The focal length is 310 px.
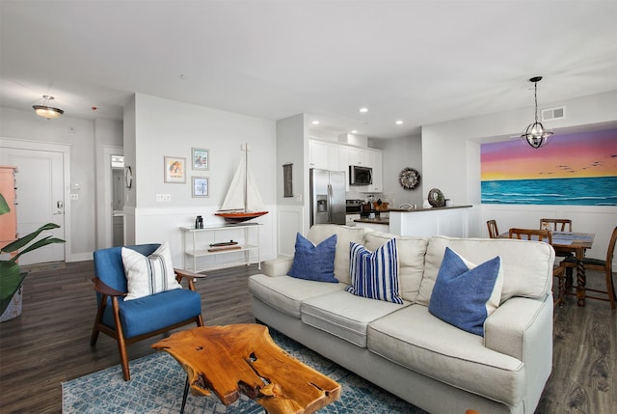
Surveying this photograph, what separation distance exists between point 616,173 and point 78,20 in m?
7.34

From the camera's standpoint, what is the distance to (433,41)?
3012 millimetres

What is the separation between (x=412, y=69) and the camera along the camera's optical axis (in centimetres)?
369

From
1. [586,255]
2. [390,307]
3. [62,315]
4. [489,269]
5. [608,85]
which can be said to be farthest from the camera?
[586,255]

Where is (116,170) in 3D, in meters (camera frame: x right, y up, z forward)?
(-4.24, 0.81, 6.86)

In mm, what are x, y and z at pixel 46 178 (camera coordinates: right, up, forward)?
(-4785, 529, 5691)

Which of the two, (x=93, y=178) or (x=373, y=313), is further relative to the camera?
(x=93, y=178)

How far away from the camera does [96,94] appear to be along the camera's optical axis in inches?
178

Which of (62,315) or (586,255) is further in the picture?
(586,255)

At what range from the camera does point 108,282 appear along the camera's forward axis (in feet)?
8.16

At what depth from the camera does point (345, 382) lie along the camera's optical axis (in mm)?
2053

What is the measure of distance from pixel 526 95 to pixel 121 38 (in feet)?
17.1

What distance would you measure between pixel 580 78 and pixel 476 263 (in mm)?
3663

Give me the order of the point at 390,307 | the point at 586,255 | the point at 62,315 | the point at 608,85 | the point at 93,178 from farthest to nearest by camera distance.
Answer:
the point at 93,178 > the point at 586,255 > the point at 608,85 > the point at 62,315 > the point at 390,307

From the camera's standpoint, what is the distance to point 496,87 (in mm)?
4238

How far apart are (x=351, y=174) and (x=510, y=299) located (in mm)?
5387

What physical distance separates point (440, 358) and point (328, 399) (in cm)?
63

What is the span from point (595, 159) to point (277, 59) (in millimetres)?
5427

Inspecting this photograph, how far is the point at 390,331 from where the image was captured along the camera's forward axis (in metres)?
1.77

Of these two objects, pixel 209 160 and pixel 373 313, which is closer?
pixel 373 313

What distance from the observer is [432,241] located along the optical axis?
2.29 metres

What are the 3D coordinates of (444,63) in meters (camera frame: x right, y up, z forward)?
(1.54, 1.62, 3.51)

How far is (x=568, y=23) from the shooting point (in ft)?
8.93
